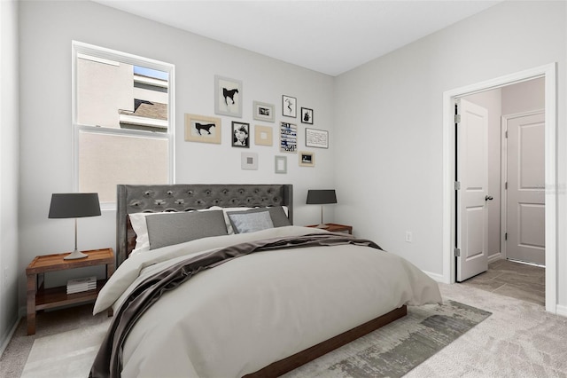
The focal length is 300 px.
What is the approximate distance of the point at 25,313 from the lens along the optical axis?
2.59m

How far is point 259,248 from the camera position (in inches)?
81.7

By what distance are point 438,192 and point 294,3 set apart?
2.60 metres

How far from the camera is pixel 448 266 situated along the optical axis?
340 cm

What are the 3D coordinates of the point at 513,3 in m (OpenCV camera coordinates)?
(2.23, -1.80, 2.86)

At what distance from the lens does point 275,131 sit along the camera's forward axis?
4.18 metres

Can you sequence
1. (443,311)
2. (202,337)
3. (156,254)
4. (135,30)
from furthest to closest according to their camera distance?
(135,30) > (443,311) > (156,254) > (202,337)

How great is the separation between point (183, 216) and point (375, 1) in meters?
2.82

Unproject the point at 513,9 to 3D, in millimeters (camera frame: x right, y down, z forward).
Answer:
(2230, -1740, 2863)

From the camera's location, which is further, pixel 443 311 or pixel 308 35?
pixel 308 35

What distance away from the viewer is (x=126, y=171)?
3113mm

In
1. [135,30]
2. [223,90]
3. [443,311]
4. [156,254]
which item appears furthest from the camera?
[223,90]

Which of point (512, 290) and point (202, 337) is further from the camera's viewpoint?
point (512, 290)

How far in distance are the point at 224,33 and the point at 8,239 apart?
9.56 feet

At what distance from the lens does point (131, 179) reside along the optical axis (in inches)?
123

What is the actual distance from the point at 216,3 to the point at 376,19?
1.69m

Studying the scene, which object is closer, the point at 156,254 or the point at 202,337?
the point at 202,337

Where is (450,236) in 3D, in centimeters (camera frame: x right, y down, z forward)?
(192, 54, 339)

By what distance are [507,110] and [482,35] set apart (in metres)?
1.95

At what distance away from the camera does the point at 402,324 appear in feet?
7.64

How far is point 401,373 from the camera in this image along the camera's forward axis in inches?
68.5

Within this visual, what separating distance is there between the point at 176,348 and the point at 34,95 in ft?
8.88

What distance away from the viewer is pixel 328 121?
4793 mm
